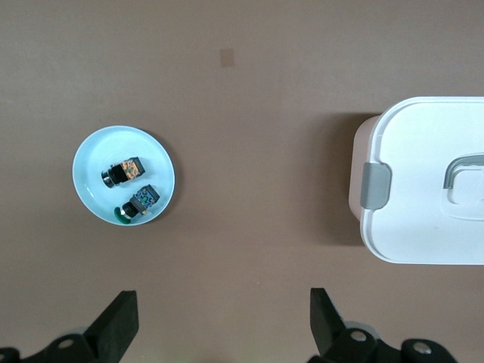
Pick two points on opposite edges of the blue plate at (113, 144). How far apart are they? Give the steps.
Physical span ≈ 18.4 cm
Edges: (72, 175), (174, 175)
Span in the image = 174 − 72 = 102 px
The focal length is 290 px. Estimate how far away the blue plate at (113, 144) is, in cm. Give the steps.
Distance from the camera = focal length × physical span ÷ span in the image = 290 × 18.4 ÷ 102 = 52.3 cm
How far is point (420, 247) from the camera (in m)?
0.408
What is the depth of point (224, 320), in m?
0.614
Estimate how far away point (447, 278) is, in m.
0.593
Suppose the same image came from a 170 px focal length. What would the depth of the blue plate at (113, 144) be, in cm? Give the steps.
Distance from the camera = focal length × physical span ÷ span in the image = 170 × 18.4 ÷ 102 = 30.7 cm
